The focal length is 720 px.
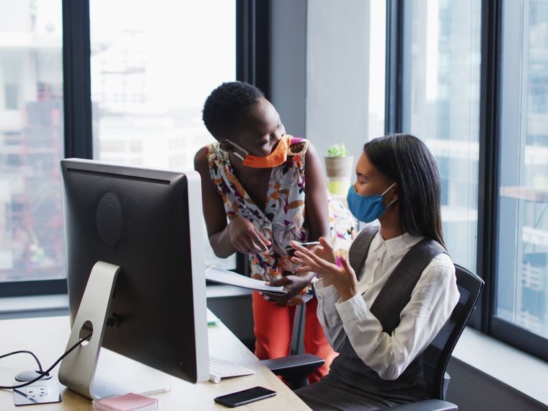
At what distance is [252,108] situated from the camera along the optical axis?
6.93ft

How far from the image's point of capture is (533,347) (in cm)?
251

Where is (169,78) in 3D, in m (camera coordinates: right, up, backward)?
(-0.57, 0.70, -3.97)

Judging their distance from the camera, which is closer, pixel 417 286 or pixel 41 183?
pixel 417 286

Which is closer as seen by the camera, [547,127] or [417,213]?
[417,213]

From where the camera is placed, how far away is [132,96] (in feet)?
12.9

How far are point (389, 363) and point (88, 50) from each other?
271 cm

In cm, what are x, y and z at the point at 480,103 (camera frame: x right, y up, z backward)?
(82, 41, -280)

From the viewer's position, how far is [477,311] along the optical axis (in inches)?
111

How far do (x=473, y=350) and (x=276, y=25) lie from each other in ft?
6.96

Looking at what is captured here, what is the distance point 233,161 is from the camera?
2.32m

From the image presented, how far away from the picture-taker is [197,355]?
1332 mm

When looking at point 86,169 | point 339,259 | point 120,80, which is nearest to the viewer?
point 86,169

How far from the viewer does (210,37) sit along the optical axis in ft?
13.2

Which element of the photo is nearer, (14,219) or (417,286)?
(417,286)

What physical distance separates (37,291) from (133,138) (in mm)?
942

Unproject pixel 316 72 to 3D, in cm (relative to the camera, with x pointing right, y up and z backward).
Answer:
(21, 67, -361)

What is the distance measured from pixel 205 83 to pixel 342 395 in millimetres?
2577

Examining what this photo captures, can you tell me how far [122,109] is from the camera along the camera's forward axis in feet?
12.8

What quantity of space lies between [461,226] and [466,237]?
6 centimetres

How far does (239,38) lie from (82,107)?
3.07ft

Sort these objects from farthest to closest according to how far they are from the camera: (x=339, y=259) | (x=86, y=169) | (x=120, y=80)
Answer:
1. (x=120, y=80)
2. (x=339, y=259)
3. (x=86, y=169)

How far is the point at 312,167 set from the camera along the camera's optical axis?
226cm
